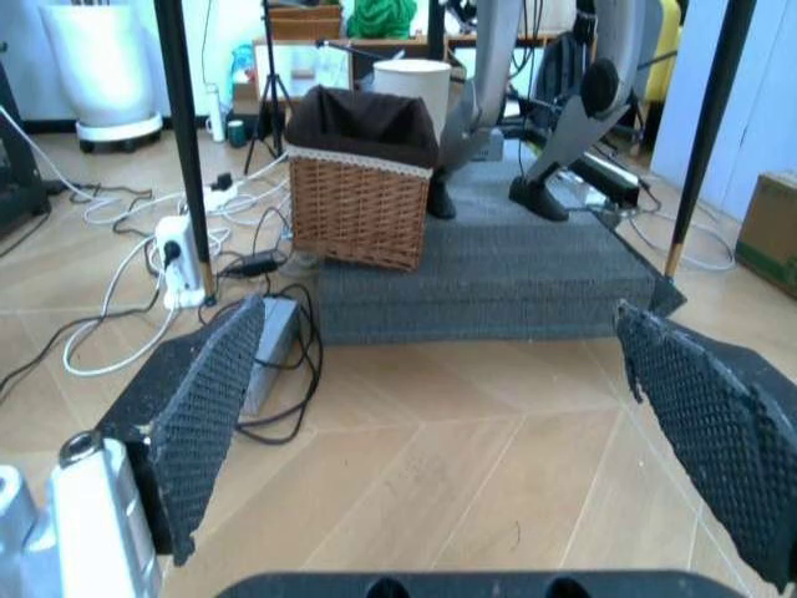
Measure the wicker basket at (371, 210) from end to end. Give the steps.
Physical size ≈ 28.1 cm
Edges: (294, 198), (423, 219)
Size in pixels = √((423 - 294)² + (219 - 198)²) = 131 px
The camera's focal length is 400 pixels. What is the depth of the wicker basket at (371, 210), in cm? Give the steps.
Depth = focal length · physical size / size in pixels = 400 · 28.1 / 131 = 85.8 cm
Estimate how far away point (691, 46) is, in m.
1.615
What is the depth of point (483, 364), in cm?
87.7
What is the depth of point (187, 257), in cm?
100.1
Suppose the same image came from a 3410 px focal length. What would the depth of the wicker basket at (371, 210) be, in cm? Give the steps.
Depth = focal length · physical size / size in pixels = 3410 · 28.1 / 131 = 731.5 cm
